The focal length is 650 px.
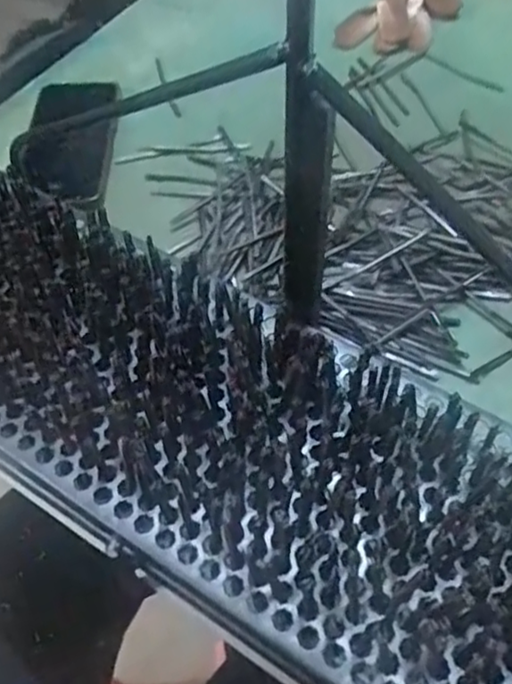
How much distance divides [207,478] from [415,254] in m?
0.250

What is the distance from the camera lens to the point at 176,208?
52.2 centimetres

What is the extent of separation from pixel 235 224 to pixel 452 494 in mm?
285

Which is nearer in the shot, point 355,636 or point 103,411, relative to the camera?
point 355,636

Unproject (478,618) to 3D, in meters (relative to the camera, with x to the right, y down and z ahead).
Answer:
(0.088, 0.109, 0.262)

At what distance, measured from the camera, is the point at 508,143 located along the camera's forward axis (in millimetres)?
561

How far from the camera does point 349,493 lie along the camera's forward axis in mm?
293

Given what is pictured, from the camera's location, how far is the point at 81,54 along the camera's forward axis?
69.1 cm

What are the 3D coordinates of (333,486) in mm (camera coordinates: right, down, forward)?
(35, 64, 294)

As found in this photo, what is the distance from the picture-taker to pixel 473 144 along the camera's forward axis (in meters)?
0.561

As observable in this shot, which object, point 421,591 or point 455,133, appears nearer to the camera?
point 421,591

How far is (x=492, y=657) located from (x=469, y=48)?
59.2 centimetres

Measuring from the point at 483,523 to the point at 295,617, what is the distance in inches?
3.49

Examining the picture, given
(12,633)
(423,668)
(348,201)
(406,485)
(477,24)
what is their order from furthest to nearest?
(477,24)
(348,201)
(12,633)
(406,485)
(423,668)

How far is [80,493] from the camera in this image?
0.292 m

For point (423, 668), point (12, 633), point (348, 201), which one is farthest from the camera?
point (348, 201)

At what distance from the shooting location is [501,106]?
1.968 feet

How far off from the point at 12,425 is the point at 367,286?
0.838ft

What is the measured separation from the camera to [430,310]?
0.451 meters

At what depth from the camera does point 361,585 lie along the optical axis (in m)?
0.270

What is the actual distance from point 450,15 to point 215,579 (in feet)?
2.093

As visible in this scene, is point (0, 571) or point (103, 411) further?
point (0, 571)

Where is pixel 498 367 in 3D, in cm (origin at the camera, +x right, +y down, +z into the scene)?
(16.1, 1.7, 42.9)
